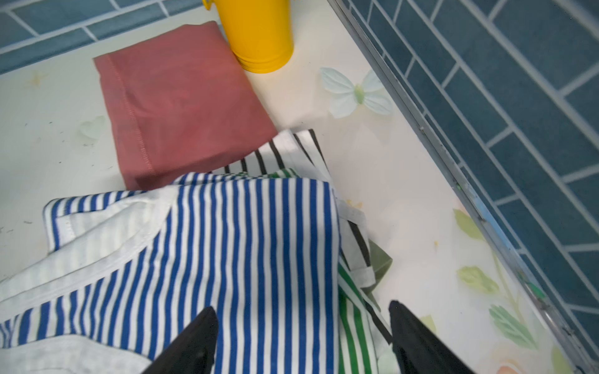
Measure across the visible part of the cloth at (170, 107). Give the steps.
True span ~ 18.0 cm
Opposite edges: (112, 129), (247, 79)
Span in the image = sqrt((247 - 112)**2 + (129 - 79)**2) = 144 px
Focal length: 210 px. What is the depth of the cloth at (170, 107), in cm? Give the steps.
Distance from the camera = focal length * true span / span in the image = 210 * 18.0 / 144 = 26.2 cm
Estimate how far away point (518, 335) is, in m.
0.21
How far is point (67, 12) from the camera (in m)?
0.32
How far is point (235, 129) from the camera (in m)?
0.26
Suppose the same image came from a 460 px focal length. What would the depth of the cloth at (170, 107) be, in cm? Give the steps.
Distance from the camera = focal length * true span / span in the image = 460 * 18.0 / 144 = 57.5 cm
